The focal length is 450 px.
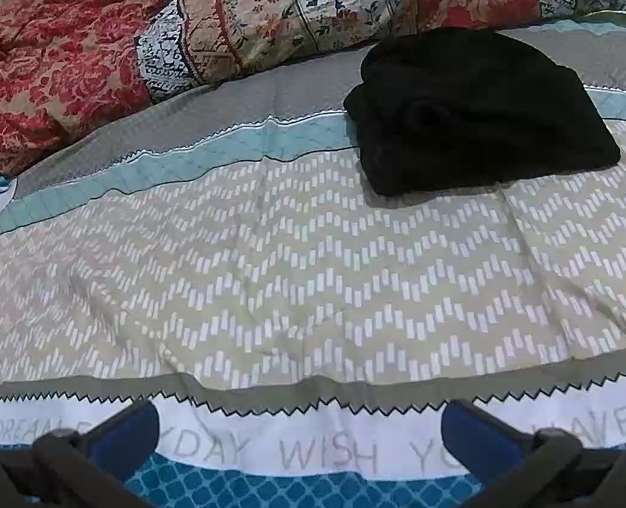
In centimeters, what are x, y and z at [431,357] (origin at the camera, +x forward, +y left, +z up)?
(26.9, -7.4, -6.3)

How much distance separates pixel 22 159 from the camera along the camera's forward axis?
26.42 inches

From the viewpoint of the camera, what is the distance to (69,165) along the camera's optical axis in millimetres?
623

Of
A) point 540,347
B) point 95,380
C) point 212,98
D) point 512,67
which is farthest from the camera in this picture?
point 212,98

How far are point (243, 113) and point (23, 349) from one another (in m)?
0.40

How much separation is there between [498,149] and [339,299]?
7.33 inches

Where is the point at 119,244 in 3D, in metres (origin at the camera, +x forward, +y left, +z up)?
(0.426, 0.195, 0.012)

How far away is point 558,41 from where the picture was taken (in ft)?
1.90

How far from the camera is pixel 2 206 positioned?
62.9 centimetres

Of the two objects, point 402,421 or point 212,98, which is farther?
point 212,98

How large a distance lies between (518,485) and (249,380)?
0.23 metres

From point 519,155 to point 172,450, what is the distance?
1.163 ft

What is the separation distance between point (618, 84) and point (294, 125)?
1.407 feet

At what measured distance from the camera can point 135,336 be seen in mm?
319

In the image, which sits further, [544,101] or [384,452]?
[544,101]

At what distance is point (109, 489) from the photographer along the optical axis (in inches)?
2.64

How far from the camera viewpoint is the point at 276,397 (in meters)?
0.27

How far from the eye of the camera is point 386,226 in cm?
36.8

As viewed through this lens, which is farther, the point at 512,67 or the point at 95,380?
the point at 512,67

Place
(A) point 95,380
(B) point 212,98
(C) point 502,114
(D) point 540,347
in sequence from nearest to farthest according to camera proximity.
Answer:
(D) point 540,347, (A) point 95,380, (C) point 502,114, (B) point 212,98

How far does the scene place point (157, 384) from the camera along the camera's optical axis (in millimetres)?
287

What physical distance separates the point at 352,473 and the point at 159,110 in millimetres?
602

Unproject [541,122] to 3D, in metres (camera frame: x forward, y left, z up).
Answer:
(0.346, -0.197, 0.118)
